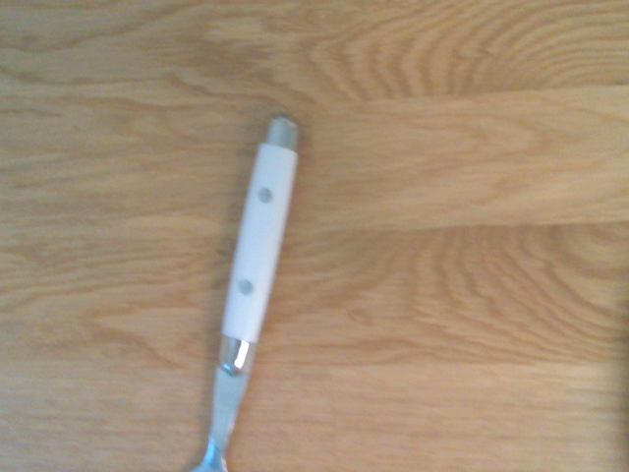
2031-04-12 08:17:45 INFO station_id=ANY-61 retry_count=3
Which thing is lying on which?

A utensil with a white handle is lying on a wooden surface.

What distance is there between the point located at (252, 285) and the spot at (331, 183)?

about 5.1 cm

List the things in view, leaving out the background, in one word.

Utensil

Find the distance between the point located at (252, 285) and the camera.

about 22.1 cm

The spot at (484, 69) is how far from the camera?

about 23.2 cm

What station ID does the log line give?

The station ID is ANY-61.

Range to the spot at (336, 209)?

about 23.4 cm

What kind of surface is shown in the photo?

A light brown wooden surface

